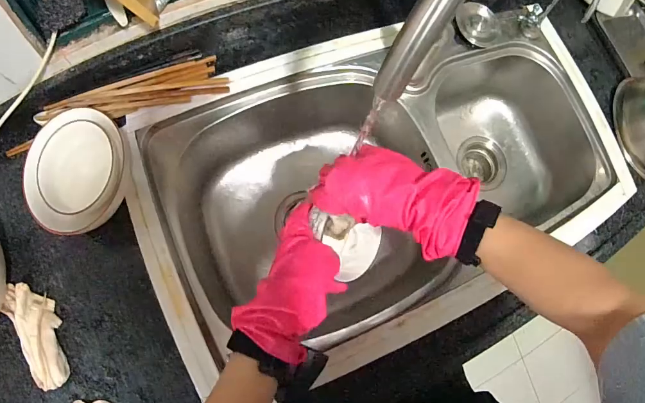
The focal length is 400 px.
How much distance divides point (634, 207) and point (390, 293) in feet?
1.535

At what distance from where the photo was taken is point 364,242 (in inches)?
20.45

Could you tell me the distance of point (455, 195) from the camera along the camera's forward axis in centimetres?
36.0

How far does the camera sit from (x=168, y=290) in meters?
0.448

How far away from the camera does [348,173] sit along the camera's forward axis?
0.402m

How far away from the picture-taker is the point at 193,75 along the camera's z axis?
1.657ft

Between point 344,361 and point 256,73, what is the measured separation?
0.392 m

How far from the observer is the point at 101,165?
1.319 feet

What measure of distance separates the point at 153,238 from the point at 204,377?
0.179m

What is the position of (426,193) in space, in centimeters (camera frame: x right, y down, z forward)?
(10.0, -0.7, 37.0)

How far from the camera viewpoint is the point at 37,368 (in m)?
0.381

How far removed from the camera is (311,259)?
40.3 cm

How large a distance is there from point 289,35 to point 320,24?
1.91 inches

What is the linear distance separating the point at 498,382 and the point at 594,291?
127.6 cm

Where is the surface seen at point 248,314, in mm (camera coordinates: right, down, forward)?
(-72, 107, 360)

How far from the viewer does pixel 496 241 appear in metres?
0.332

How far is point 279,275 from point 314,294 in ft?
0.129

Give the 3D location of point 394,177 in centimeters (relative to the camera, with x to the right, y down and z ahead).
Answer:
(7.2, -2.3, 38.6)
